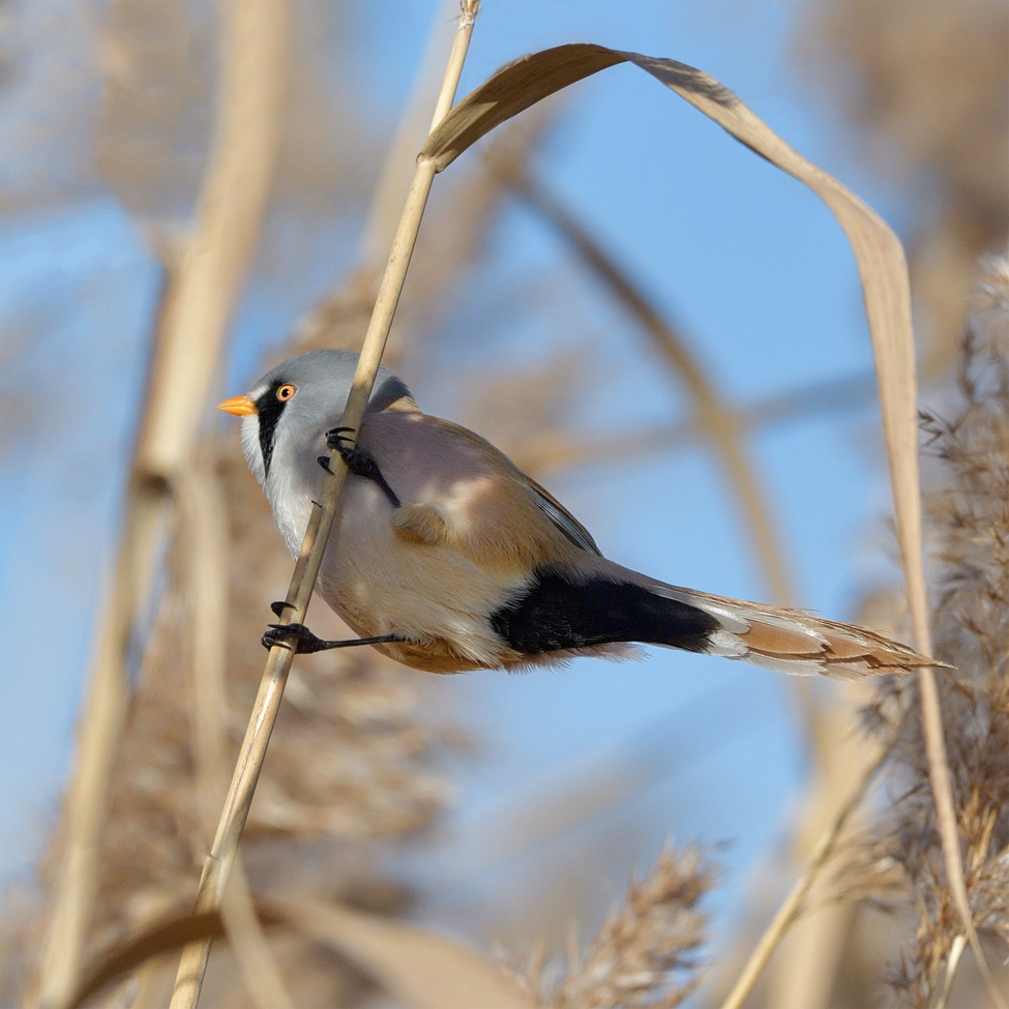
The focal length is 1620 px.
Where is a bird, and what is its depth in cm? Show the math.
Pixel: (487, 551)
Opposite edges: (218, 406), (938, 664)
Size in the image = √((938 - 218)² + (664 - 406)²) = 765 px
Physical size ≈ 14.5 cm
Distance = focal length · physical size / size in the image = 1620 · 14.5 / 765 = 30.7 cm
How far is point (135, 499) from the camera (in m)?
0.366
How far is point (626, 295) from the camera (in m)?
0.356
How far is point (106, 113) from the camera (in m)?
0.386
